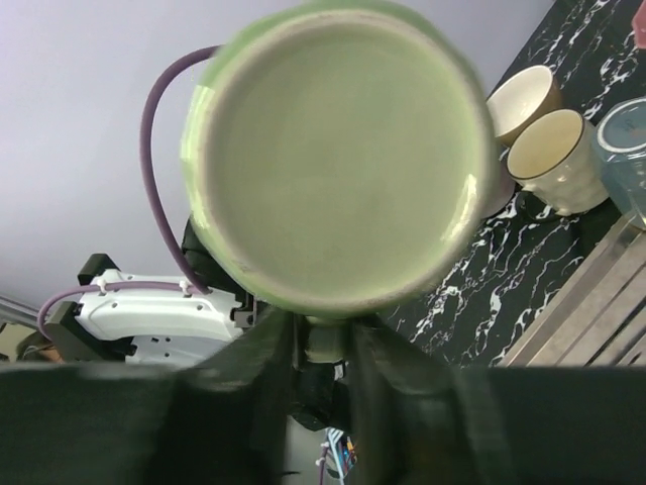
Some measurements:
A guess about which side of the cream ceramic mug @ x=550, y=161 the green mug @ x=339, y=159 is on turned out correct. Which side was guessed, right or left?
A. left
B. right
A

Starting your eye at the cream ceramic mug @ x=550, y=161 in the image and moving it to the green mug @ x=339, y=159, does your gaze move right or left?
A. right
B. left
B

